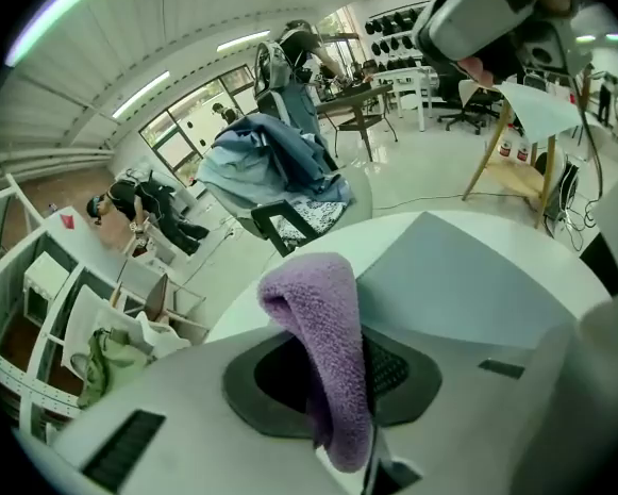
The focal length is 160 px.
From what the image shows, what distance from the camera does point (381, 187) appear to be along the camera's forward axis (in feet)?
3.80

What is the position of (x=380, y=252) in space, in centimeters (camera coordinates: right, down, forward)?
(6.6, 0.5, 14.0)

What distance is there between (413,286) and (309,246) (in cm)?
12.0

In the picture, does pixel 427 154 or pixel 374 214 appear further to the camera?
pixel 427 154

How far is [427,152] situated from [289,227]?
1.59 meters

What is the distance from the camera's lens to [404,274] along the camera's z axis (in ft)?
0.35

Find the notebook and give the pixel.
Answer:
(481, 283)

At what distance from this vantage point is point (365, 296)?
113 mm

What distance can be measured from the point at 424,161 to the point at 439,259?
1591 millimetres

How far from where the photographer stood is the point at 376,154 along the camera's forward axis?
4.872ft

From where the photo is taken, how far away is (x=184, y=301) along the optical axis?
143.6cm

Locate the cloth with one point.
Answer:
[328,330]

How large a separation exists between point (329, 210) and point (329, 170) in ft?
1.02

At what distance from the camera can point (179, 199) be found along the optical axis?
11.600ft

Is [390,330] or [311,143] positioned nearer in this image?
[390,330]

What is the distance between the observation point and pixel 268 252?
1.29 metres

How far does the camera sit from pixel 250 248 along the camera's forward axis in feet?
4.70

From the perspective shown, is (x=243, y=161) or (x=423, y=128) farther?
(x=423, y=128)

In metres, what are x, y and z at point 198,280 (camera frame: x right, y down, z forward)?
(-1.170, 0.353, 1.539)
